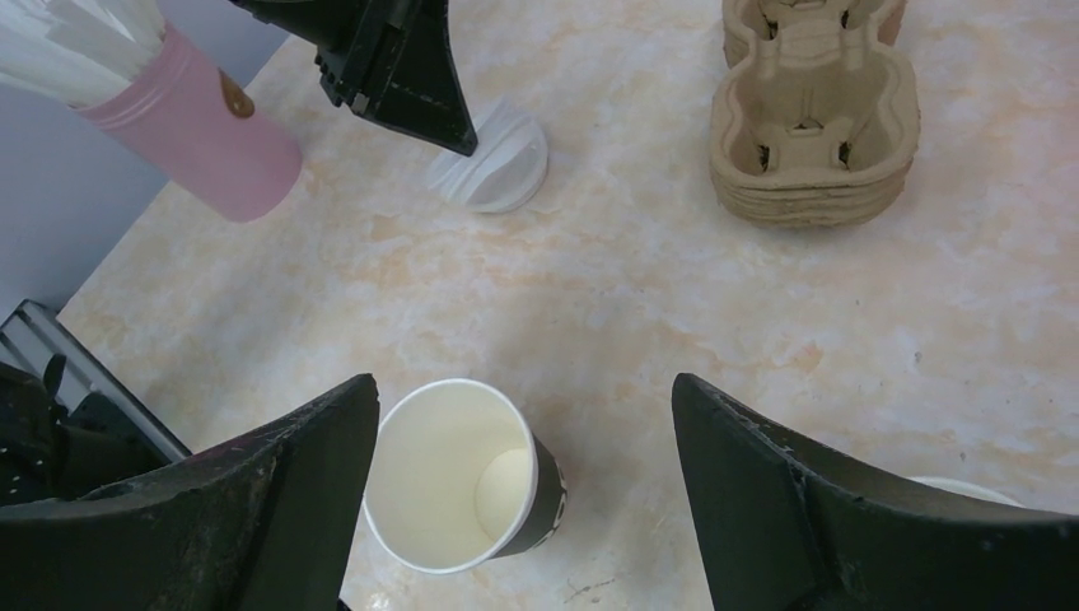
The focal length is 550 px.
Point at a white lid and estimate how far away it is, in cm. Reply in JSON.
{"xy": [489, 181], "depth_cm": 40.1}
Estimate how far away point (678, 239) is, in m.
0.390
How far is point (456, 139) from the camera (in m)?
0.349
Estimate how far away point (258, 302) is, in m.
0.498
